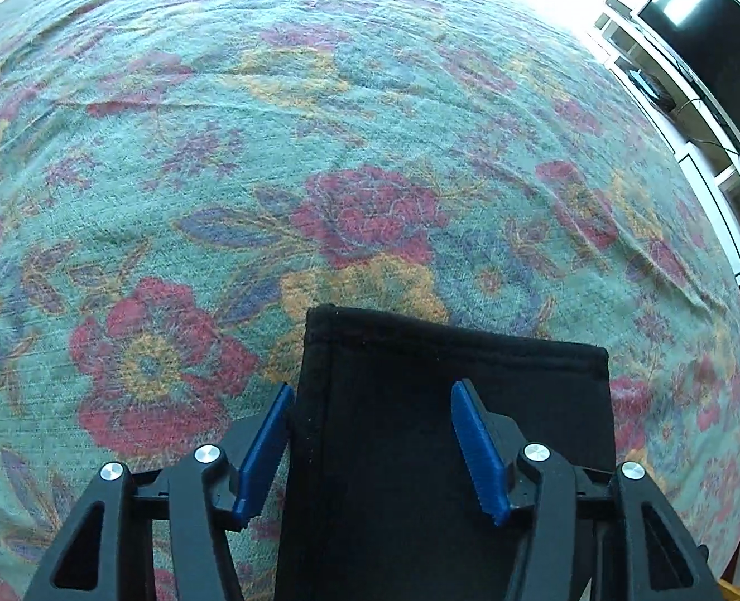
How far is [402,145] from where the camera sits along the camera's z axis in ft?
0.452

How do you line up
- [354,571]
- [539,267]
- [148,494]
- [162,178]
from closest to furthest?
[148,494] → [354,571] → [162,178] → [539,267]

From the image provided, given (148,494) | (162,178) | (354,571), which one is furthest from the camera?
(162,178)

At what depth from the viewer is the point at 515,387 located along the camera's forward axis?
110 millimetres

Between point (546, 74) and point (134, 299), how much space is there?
0.332 meters

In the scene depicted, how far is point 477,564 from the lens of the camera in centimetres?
8.4

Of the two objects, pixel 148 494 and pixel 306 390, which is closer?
pixel 148 494

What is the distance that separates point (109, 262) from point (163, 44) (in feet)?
0.506

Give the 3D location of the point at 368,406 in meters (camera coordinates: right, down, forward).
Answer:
(0.000, 0.031, 0.098)

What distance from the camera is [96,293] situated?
0.284 feet

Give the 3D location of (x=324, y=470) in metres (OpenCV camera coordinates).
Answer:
(-0.013, 0.048, 0.088)

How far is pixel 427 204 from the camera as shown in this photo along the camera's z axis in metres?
0.129

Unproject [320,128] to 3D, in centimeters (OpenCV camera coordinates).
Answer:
(-2.1, -7.2, 13.1)

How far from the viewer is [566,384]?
0.375 feet

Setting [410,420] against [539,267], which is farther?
[539,267]

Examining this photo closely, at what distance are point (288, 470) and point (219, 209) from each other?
0.087m

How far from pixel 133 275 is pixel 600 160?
0.276 m

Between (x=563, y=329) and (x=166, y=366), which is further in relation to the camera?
(x=563, y=329)

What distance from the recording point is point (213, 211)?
10.6cm

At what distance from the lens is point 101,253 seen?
9.1 centimetres

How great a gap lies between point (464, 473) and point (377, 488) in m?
0.028

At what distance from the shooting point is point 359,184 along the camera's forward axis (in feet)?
0.407

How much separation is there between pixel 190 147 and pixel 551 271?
15.9cm
